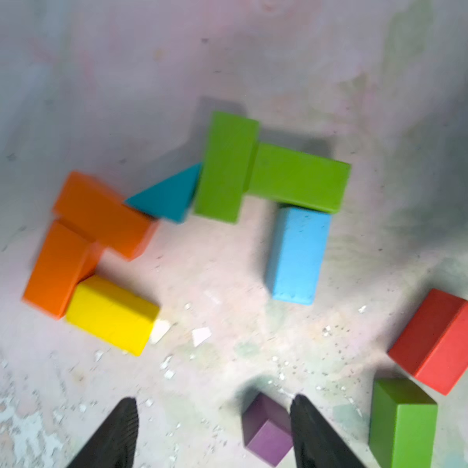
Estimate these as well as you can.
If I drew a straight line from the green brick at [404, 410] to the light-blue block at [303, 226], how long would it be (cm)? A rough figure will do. From the green brick at [404, 410] to the light-blue block at [303, 226] it is 14 centimetres.
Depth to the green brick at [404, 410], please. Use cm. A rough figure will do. The green brick at [404, 410] lies at roughly 19 centimetres from the camera.
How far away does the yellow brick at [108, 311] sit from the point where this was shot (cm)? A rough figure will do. The depth of the yellow brick at [108, 311] is 18 centimetres.
